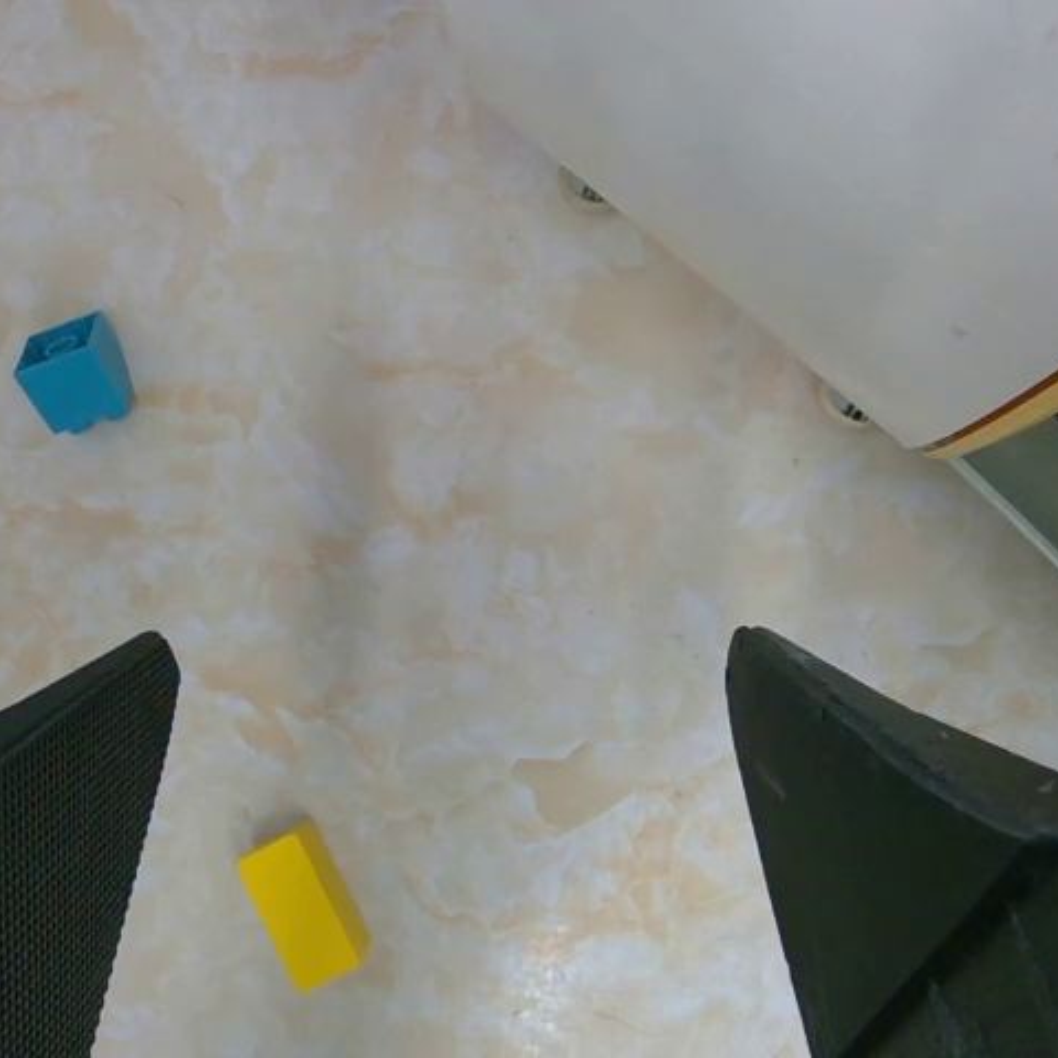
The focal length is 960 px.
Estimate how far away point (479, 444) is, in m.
0.36
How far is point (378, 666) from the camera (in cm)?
35.6
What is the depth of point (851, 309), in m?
0.21
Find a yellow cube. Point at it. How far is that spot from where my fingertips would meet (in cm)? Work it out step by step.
Where the fingertips would meet: at (449, 653), depth ~ 14.9 cm
Yellow cube: at (287, 871), depth ~ 32.7 cm
Forward = object depth - fingertip depth = 32.7 - 14.9 = 17.8 cm
Right of the fingertips ~ -5.6 cm
Down from the fingertips ~ 9.9 cm
Total distance = sqrt(forward**2 + right**2 + down**2) = sqrt(17.8**2 + (-5.6)**2 + 9.9**2) = 21.1 cm
